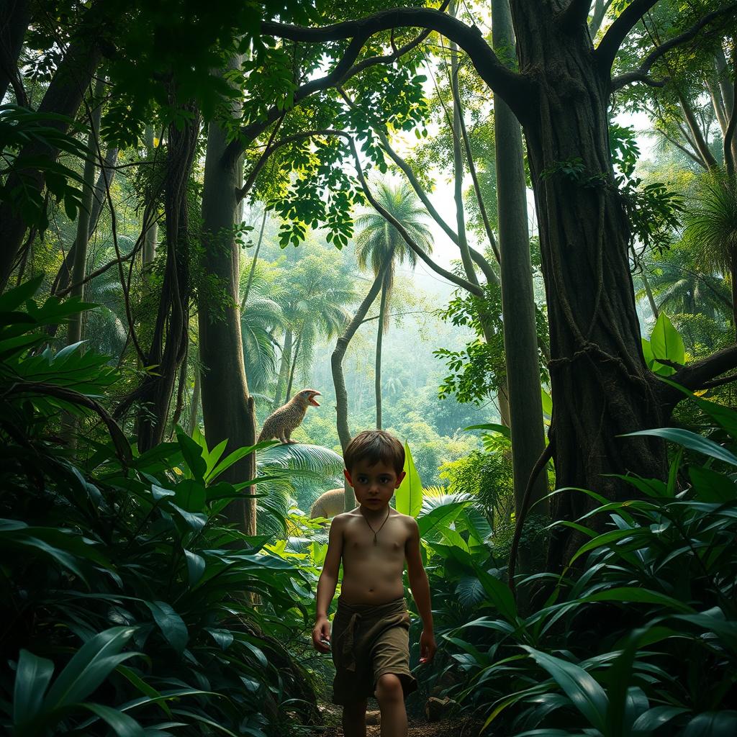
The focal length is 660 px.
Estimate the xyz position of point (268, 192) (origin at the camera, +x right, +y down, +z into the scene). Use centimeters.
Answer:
(-91, -160, 598)

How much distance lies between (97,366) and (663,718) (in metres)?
2.07

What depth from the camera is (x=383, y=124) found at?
5.21 metres

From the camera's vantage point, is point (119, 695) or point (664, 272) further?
point (664, 272)

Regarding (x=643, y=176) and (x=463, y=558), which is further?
(x=643, y=176)

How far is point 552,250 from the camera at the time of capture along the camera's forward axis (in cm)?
319

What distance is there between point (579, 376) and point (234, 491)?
161cm

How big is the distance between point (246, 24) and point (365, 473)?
1594mm

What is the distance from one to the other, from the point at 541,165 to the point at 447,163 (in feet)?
28.1

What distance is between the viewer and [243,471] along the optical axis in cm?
434

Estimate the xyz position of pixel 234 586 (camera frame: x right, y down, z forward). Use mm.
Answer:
(-465, 754, 2283)

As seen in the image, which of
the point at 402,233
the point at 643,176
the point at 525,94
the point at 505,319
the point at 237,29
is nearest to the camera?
the point at 237,29

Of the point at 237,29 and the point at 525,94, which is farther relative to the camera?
the point at 525,94

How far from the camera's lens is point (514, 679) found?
2.39 metres

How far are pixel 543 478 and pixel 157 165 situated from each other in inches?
120

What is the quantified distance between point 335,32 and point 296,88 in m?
1.42

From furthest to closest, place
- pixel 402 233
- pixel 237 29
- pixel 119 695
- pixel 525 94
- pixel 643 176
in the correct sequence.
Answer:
pixel 643 176
pixel 402 233
pixel 525 94
pixel 119 695
pixel 237 29

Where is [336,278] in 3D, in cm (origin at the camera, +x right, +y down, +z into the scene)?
(-173, -484, 3559)

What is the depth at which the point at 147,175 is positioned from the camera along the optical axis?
4.20m

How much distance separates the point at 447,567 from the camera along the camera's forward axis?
12.0 ft

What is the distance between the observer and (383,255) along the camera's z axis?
69.5 ft

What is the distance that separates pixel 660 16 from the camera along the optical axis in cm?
1167

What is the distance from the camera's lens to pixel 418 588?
8.13 feet
